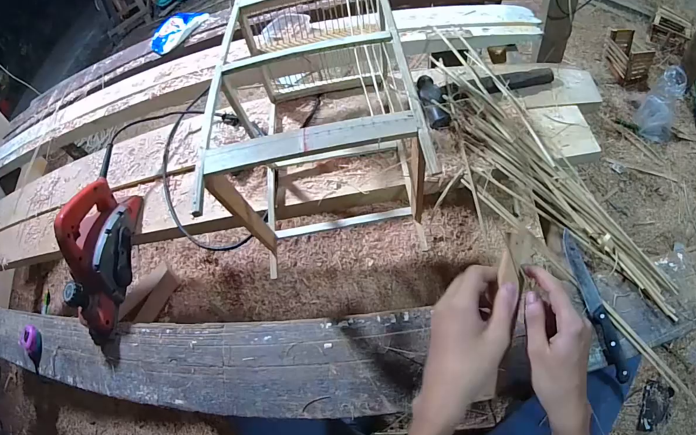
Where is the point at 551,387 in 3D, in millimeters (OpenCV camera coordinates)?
(179, 162, 267)

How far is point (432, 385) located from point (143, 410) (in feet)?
3.583

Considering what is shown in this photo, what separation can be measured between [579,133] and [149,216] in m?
0.788

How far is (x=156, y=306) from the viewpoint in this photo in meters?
0.926

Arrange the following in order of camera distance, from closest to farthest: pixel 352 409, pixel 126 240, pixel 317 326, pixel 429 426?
pixel 429 426
pixel 352 409
pixel 317 326
pixel 126 240

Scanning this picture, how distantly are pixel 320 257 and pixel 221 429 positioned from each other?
0.611 metres

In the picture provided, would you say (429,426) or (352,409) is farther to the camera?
(352,409)

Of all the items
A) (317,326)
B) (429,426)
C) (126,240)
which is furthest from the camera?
(126,240)

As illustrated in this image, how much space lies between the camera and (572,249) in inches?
16.32

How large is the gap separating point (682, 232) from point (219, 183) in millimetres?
1408

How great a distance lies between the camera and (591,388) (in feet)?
1.264

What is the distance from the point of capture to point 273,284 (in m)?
0.897

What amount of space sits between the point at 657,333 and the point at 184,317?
1031 millimetres

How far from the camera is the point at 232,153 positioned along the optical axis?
0.322 m

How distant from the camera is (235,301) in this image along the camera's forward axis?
0.895 meters

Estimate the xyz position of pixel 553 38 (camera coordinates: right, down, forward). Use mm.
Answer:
(735, -664, 1048)

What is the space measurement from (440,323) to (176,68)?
0.844 metres

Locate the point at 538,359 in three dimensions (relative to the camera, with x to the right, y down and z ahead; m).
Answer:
(0.170, 0.136, 0.282)

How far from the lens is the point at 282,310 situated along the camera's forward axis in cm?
88.9

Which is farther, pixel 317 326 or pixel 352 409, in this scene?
pixel 317 326

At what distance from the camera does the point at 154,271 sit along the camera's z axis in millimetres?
970

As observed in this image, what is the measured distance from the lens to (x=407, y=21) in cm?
70.7
